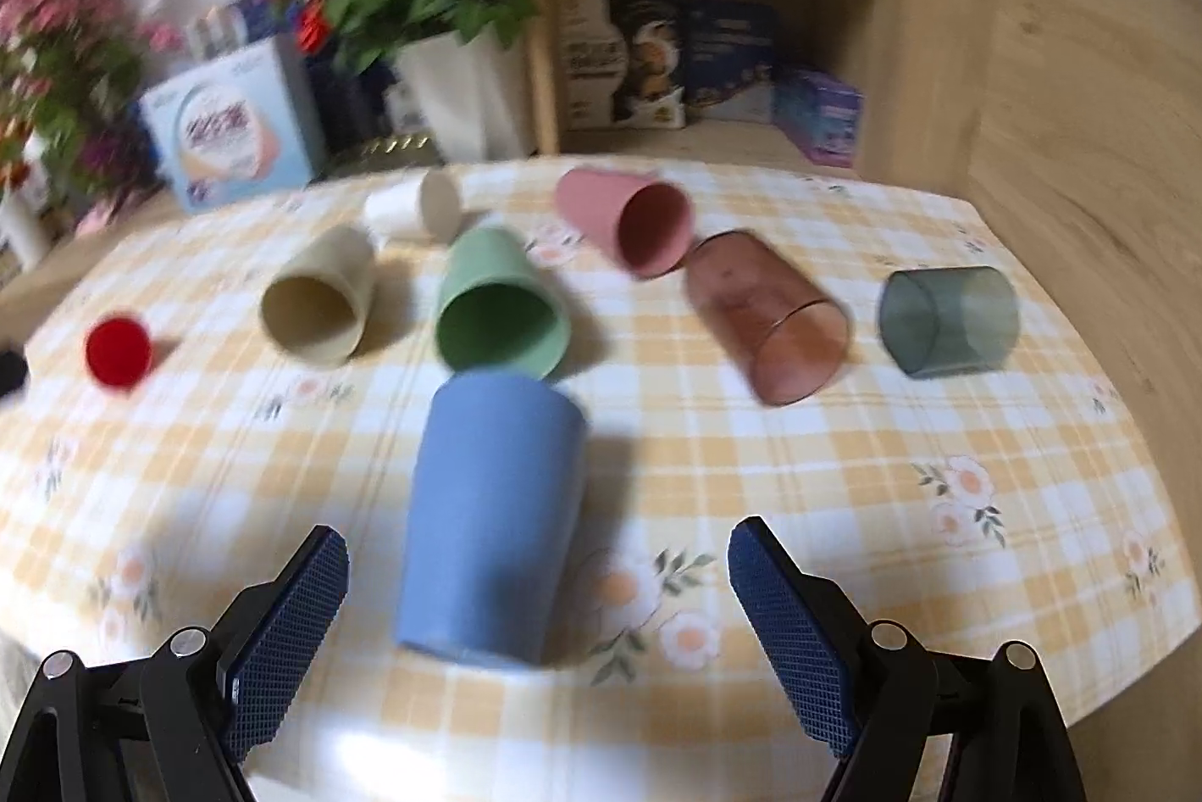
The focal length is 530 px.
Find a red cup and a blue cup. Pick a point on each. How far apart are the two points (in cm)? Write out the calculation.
Red cup: pixel (116, 342), depth ≈ 32.6 cm
Blue cup: pixel (497, 488), depth ≈ 17.6 cm
Difference in the image plane ≈ 33.6 cm
Depth difference = 32.6 - 17.6 = 15.0 cm
Total distance = √(difference in the image plane² + depth difference²) = √(33.6² + 15.0²) = 36.8 cm
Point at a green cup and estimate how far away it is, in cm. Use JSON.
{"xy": [501, 316], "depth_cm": 32.7}
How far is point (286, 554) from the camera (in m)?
0.230
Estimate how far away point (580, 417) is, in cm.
20.5
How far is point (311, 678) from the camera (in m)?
0.186
